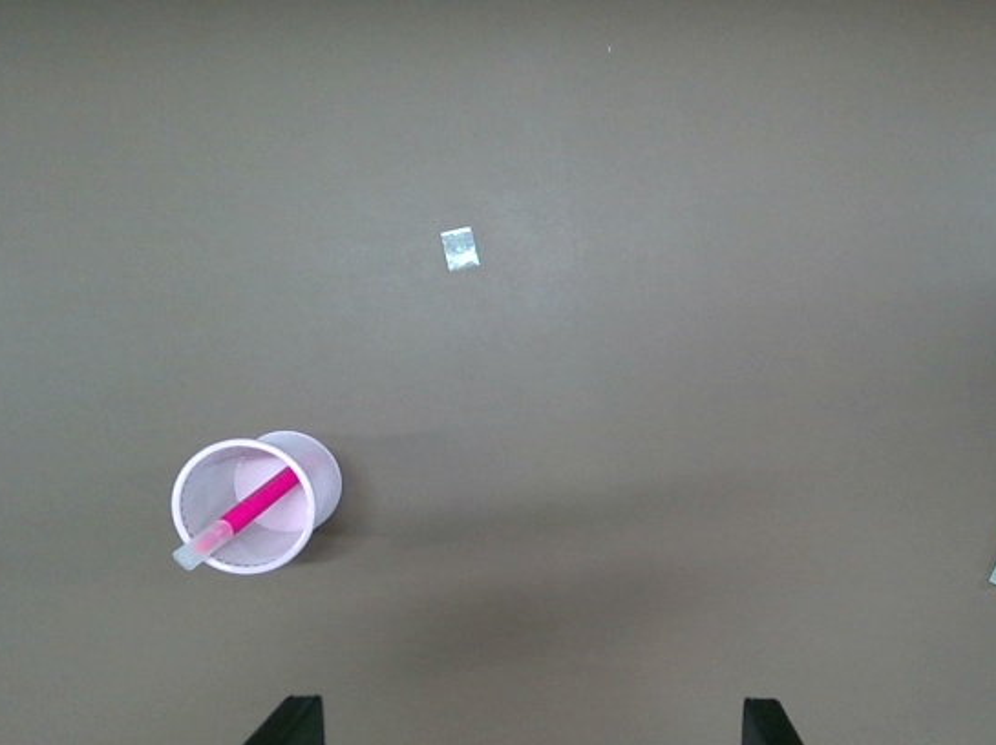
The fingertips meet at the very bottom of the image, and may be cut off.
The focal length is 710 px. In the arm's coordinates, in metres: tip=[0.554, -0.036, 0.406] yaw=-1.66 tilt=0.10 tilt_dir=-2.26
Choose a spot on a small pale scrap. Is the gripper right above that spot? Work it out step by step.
Small pale scrap: at (461, 249)
Where the gripper would land: (524, 450)
Error right in the picture ~ -0.043 m
Error up in the picture ~ 0.158 m
Picture right, in the arm's axes = (cos(yaw), sin(yaw)) = (cos(-1.66), sin(-1.66)) = (-0.089, -0.996)
Picture up, in the arm's axes = (-sin(yaw), cos(yaw)) = (0.996, -0.089)
Move = error right * picture right + error up * picture up = -0.043 * (-0.089, -0.996) + 0.158 * (0.996, -0.089) = (0.161, 0.029) m
Goal = tip + move = (0.554, -0.036) + (0.161, 0.029) = (0.715, -0.007) m
Length of the move = sqrt(0.161**2 + 0.029**2) = 0.164 m
Lined up (within 0.02 m)? 0.164 >= 0.02, so no
